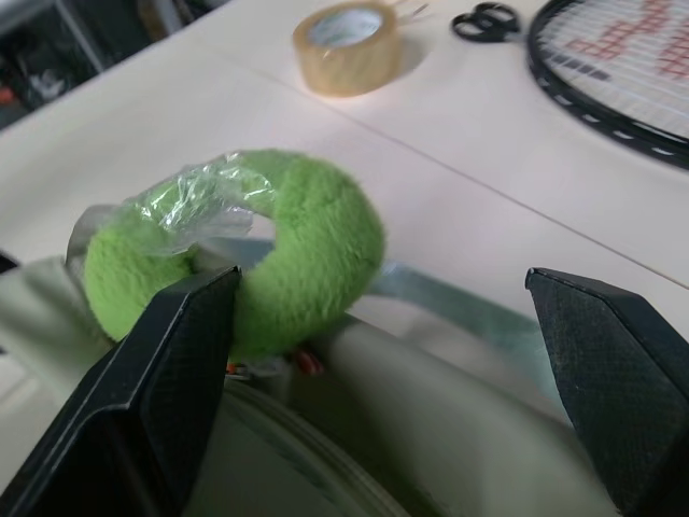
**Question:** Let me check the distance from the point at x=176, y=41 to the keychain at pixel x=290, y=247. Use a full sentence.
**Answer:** The real-world distance between the point at x=176, y=41 and the keychain at pixel x=290, y=247 is approximately 0.590 m.

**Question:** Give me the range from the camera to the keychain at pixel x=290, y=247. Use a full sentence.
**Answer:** Seen from the camera, the keychain at pixel x=290, y=247 lies at a depth of 0.103 m.

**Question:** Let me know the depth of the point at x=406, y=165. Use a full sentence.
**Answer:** The point at x=406, y=165 has a depth from the camera of 0.340 m.

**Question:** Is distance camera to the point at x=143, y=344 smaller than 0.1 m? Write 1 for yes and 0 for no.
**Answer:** 1

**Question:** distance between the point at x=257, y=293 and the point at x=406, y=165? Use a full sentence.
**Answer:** The point at x=257, y=293 and the point at x=406, y=165 sit about 0.268 m from each other.

